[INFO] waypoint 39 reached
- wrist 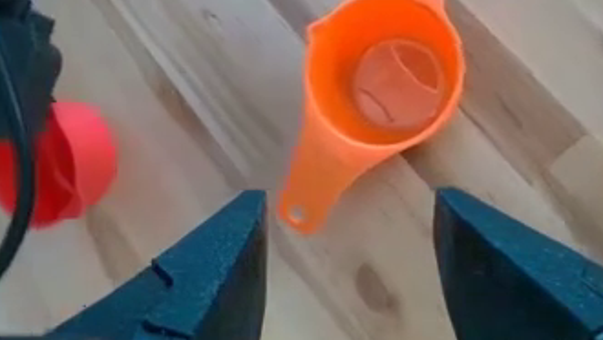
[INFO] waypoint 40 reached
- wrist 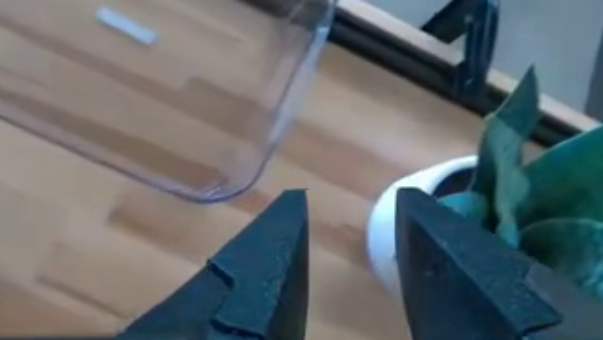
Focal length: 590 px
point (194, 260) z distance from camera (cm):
39.1
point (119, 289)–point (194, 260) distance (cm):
4.9
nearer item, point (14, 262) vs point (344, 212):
point (14, 262)
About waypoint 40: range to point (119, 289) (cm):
37.7
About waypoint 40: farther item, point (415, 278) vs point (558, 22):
point (558, 22)
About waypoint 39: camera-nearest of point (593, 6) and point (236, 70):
point (593, 6)
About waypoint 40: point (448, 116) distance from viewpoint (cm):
45.1
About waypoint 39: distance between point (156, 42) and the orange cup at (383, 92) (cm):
16.8
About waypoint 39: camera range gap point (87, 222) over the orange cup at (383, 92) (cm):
6.8
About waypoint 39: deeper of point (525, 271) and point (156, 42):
point (156, 42)
